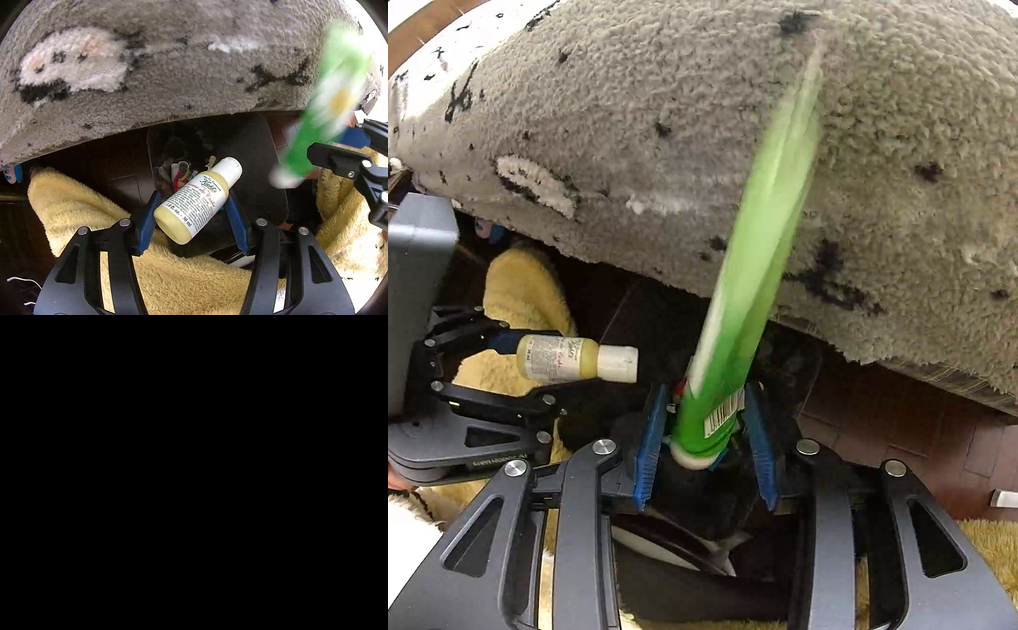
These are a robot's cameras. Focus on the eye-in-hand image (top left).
Question: Quick check: width of the small yellow lotion bottle at pixel [194, 206]?
Answer: 2.8cm

Question: For my depth test, please say which of the dark trash bin at pixel [262, 135] and the small yellow lotion bottle at pixel [194, 206] is the farther object.
Answer: the dark trash bin

Question: Straight-line distance, the grey fleece blanket at pixel [170, 73] to the dark trash bin at pixel [262, 135]?
Answer: 17.9cm

